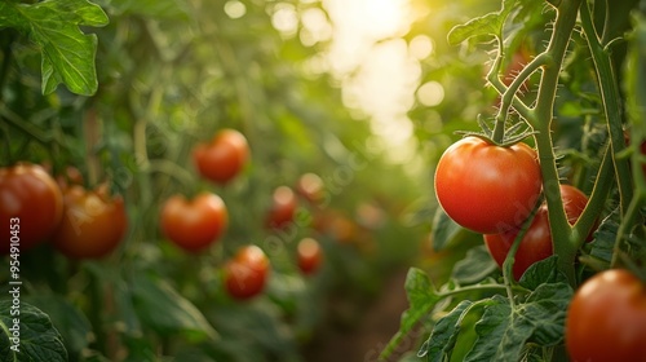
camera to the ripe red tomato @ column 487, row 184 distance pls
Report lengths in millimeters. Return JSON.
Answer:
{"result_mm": 689}
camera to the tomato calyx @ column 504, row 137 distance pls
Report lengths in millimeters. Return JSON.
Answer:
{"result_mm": 733}
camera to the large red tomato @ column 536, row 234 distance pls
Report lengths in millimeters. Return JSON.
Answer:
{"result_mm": 735}
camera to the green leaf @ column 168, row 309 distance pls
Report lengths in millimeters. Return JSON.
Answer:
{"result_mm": 1188}
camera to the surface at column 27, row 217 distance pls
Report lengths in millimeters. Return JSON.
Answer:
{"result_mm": 962}
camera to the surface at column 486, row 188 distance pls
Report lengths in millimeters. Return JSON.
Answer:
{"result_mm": 689}
